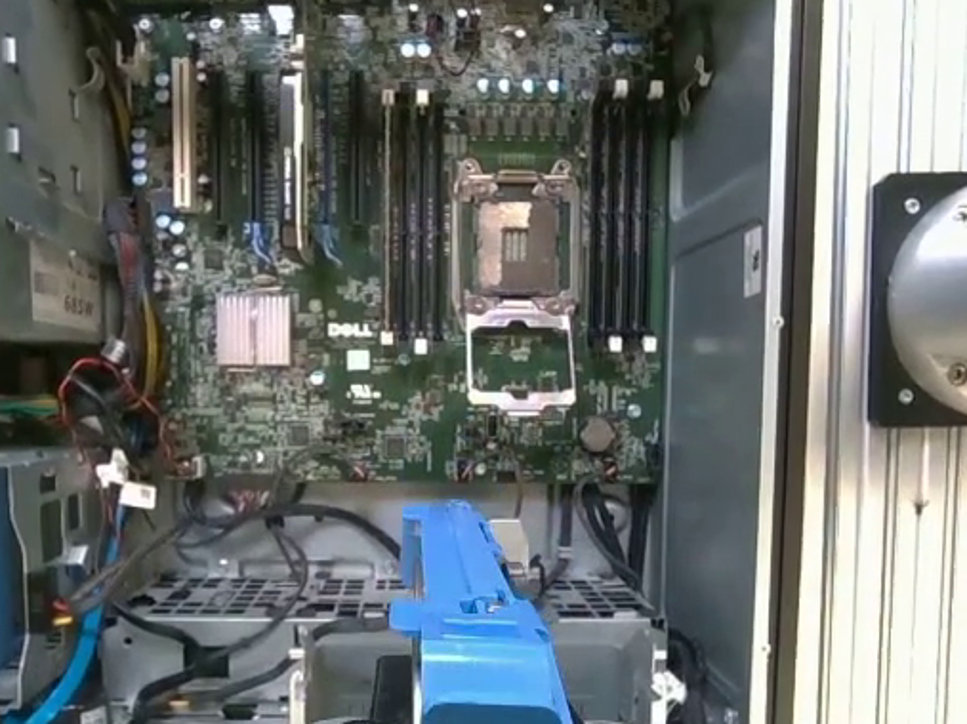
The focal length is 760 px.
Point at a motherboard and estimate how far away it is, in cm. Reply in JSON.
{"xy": [405, 197], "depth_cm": 45.6}
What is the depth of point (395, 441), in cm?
47.3
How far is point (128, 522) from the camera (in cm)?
43.0
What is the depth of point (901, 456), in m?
0.503
